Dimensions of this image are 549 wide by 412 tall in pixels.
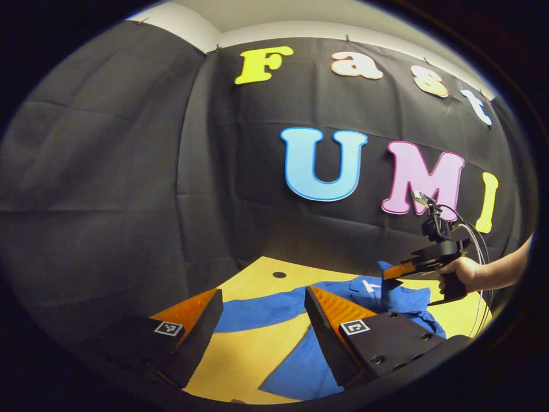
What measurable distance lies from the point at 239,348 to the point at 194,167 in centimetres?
77.9

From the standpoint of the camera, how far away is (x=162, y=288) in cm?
59.8

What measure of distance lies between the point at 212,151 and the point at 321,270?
776 millimetres

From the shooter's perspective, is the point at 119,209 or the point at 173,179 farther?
the point at 173,179

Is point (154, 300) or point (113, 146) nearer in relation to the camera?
point (113, 146)

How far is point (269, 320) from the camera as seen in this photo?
0.37 meters

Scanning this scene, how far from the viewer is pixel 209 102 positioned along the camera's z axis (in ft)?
2.41

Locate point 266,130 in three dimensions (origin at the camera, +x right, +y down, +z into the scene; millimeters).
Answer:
(-28, -357, 699)

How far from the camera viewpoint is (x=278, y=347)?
0.28 m

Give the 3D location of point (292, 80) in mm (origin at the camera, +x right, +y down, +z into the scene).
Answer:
(91, -626, 622)

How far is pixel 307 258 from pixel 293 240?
10.7 cm

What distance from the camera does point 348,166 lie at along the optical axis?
2.044ft

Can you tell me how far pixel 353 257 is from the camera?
2.227 ft

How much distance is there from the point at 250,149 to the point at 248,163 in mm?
68

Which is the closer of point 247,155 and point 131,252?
point 131,252

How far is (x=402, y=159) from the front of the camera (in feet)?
1.77

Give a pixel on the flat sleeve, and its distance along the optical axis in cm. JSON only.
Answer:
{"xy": [257, 312], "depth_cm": 39.7}

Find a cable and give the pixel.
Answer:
[478,252]

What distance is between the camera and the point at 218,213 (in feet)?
2.66
